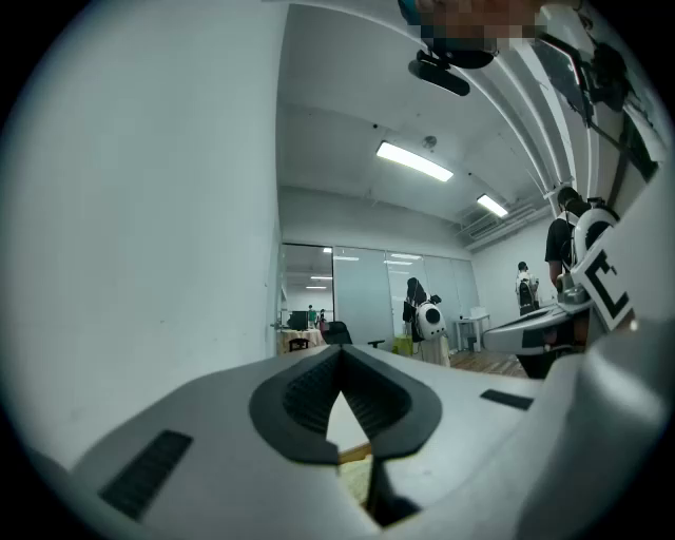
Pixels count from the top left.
### For this image, determine the depth of the point at (x=354, y=326). Reply in plain English.
The point at (x=354, y=326) sits 2.47 m from the camera.

### Which has more distance from the camera: the point at (x=383, y=219) or the point at (x=256, y=261)? Reply in plain English.
Looking at the point at (x=256, y=261) and the point at (x=383, y=219), the one further back is the point at (x=383, y=219).

### Can you tell how far the point at (x=303, y=175) is from the camera? Reply in plain English.
The point at (x=303, y=175) sits 2.40 m from the camera.

### Please report how much more distance separates the camera from the point at (x=381, y=237) than from the point at (x=248, y=338). Reply in plain English.
The point at (x=381, y=237) is farther from the camera than the point at (x=248, y=338) by 2.26 m.

### Estimate the true distance between the point at (x=248, y=338) and the point at (x=306, y=172). Reply in plain English.
The point at (x=306, y=172) lies at a distance from the point at (x=248, y=338) of about 2.52 m.

### Would you say the point at (x=306, y=172) sits under 3 m away from the camera? Yes or no?
Yes.

